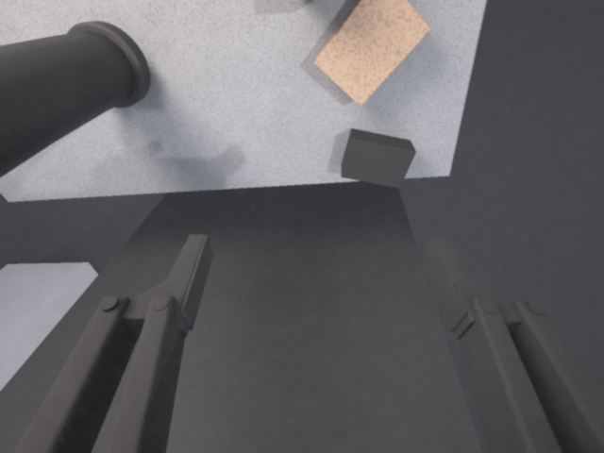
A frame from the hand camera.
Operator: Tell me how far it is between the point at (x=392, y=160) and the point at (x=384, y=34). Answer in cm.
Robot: Roughly 13.4 centimetres.
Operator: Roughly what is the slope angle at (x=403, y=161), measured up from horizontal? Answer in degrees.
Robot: Roughly 0°.
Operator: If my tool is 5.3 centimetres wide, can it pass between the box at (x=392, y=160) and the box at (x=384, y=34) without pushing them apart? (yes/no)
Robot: No.
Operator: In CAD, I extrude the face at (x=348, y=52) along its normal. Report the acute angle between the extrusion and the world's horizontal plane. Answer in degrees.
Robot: Roughly 90°.
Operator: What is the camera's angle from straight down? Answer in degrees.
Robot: Roughly 39°.
